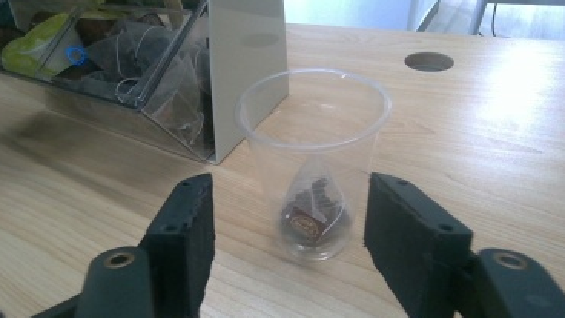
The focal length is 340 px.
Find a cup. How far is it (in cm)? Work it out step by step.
Pixel: (310, 112)
Endpoints: (274, 233), (325, 69)
Span in pixels = sqrt((325 - 274)^2 + (233 - 69)^2) = 172 px
Physical span: about 9.9 cm
Depth = focal length * physical span / span in pixels = 340 * 9.9 / 172 = 19.6 cm
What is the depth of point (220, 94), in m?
0.251
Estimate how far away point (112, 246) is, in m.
0.225
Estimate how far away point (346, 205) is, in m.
0.170
